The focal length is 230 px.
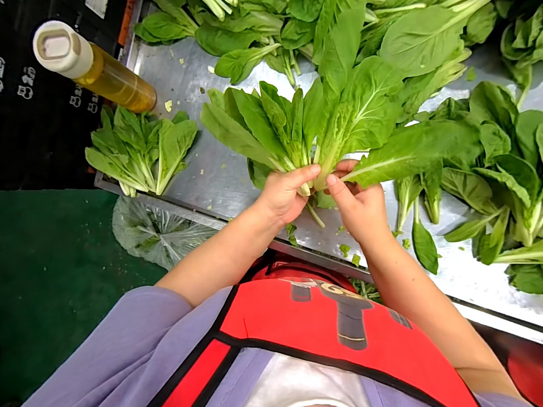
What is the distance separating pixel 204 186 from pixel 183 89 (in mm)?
232

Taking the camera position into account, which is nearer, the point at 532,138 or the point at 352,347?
the point at 352,347

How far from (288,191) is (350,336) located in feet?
0.63

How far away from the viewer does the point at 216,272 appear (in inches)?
13.35

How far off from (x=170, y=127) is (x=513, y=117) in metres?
0.63

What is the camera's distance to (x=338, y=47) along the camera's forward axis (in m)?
0.28

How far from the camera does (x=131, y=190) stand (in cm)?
53.1

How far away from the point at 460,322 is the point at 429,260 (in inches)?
6.93

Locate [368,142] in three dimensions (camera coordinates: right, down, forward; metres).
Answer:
(0.127, -0.080, 0.303)

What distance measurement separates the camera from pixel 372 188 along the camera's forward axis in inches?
12.20

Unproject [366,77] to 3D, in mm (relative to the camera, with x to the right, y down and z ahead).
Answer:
(121, -162, 298)

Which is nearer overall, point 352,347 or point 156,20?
point 352,347

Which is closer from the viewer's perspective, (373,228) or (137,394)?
(137,394)

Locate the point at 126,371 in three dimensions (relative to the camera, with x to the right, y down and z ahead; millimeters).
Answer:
(-109, 126, 175)

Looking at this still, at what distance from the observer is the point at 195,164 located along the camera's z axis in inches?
21.28

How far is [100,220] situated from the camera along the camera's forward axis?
1570 millimetres

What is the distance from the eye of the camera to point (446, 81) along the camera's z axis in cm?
43.5

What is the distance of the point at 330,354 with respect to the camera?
0.19m

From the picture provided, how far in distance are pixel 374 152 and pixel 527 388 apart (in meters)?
0.85

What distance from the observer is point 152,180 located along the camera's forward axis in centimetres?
54.7

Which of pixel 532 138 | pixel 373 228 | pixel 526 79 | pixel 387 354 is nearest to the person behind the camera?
pixel 387 354

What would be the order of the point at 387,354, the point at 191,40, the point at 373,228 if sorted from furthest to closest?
the point at 191,40
the point at 373,228
the point at 387,354

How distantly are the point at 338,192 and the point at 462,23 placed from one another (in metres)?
0.38
